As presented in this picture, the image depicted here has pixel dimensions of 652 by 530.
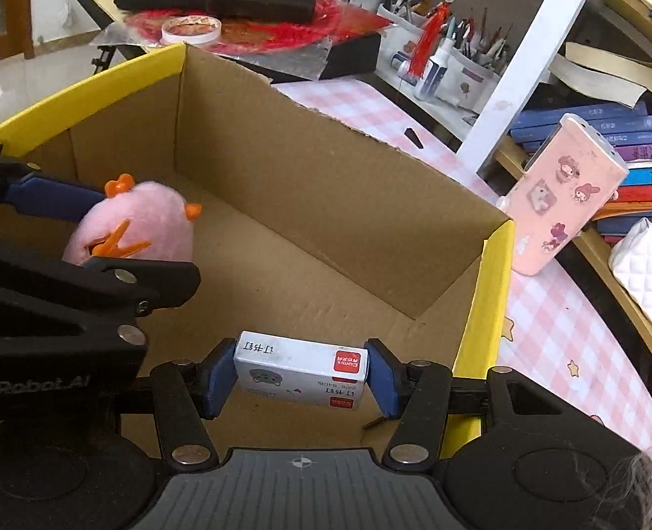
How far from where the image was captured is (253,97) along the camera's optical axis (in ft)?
0.677

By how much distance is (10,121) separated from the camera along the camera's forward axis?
11.5 cm

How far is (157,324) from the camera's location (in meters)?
0.212

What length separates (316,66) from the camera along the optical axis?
41.2cm

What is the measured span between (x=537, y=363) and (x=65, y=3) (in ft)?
8.546

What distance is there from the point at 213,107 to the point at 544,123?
1.443 ft

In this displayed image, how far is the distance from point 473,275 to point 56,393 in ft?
0.634

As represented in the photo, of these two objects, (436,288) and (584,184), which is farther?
(584,184)

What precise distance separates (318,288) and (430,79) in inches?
16.98

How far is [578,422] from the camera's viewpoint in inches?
2.33

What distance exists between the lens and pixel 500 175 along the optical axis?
18.19 inches

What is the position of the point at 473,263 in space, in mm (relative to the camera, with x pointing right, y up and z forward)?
(87, 1, 208)

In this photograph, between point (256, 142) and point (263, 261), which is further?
point (263, 261)

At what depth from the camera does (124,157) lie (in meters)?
0.213

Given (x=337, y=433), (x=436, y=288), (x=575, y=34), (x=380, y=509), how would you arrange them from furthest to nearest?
(x=575, y=34) > (x=436, y=288) > (x=337, y=433) > (x=380, y=509)

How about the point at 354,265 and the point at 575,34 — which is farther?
the point at 575,34

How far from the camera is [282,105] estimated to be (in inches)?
7.99

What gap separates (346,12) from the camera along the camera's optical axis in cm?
48.5

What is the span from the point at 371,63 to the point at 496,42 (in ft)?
0.803

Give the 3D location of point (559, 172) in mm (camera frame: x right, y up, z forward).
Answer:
(214, 82, 281)

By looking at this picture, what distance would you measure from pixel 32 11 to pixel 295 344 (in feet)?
8.309

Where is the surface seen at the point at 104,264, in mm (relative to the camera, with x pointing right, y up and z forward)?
(-64, 0, 94)

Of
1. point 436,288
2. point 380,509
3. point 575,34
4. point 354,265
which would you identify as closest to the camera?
point 380,509
